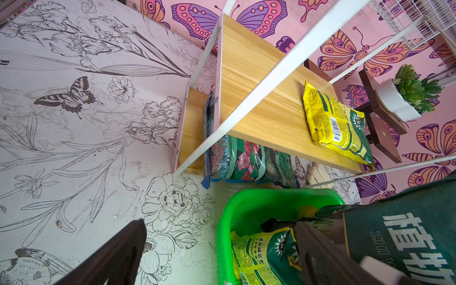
Query: Along the gripper's forward direction, how far do the fingertips have left to the white frame bar at 277,74?
Result: 5.0 cm.
Query: Which way and how far, horizontally and vertically, to line the fingers up with the yellow bag at 336,123?
Result: 17.5 cm right; 0.0 cm up.
Query: Is the white frame bar at 277,74 on the gripper's right or left side?
Result: Right.
Query: Is the yellow bag at 336,123 beyond where the jaws end up after a 29 cm advance along their pointing direction?
Result: No.
